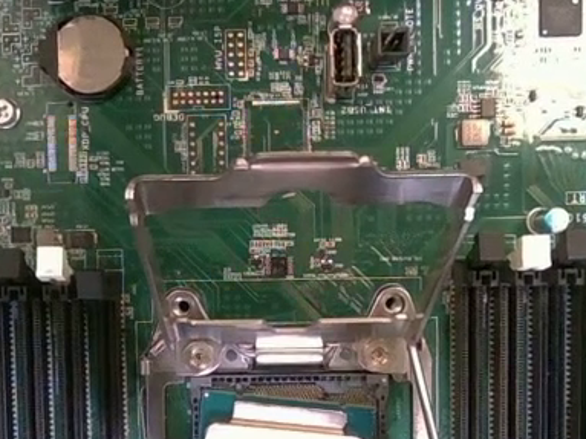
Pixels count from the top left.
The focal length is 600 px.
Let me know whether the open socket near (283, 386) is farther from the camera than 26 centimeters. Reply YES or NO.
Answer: NO
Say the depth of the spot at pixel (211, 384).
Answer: 15 centimeters.
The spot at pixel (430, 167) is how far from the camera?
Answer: Looks like 16 centimeters.
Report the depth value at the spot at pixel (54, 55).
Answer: Looks like 15 centimeters.
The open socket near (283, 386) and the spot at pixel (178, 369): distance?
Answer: Roughly 3 centimeters in a straight line.
